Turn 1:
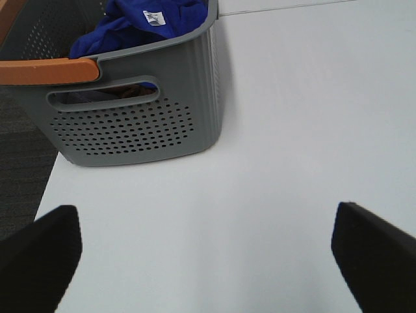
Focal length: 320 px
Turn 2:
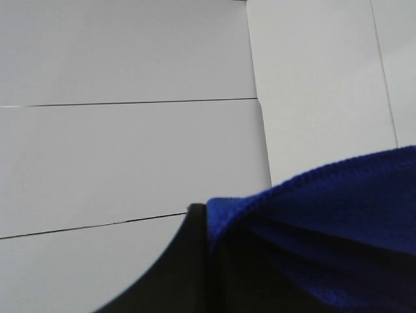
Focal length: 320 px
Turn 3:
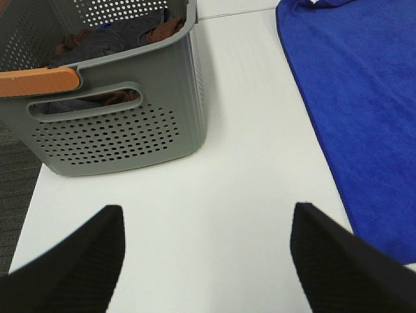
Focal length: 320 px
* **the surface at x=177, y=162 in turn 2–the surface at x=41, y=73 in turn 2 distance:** 528 mm
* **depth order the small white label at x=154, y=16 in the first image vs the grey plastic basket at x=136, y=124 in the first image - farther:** The small white label
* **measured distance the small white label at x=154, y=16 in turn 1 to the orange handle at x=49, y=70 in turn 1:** 285 mm
